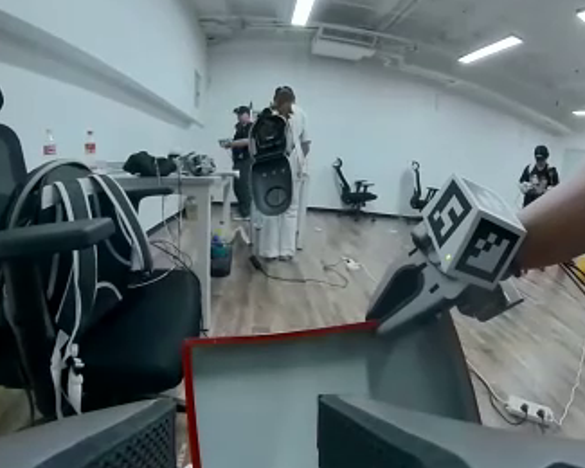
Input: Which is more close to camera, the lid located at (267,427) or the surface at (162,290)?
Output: The lid located at (267,427).
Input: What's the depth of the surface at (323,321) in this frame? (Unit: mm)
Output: 1518mm.
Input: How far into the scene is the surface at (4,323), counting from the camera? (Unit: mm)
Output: 376mm.
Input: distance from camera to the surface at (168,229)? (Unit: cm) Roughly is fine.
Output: 301cm.
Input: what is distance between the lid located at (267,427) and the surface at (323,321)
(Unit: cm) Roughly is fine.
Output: 133cm.
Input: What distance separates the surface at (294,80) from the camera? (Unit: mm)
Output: 4537mm.
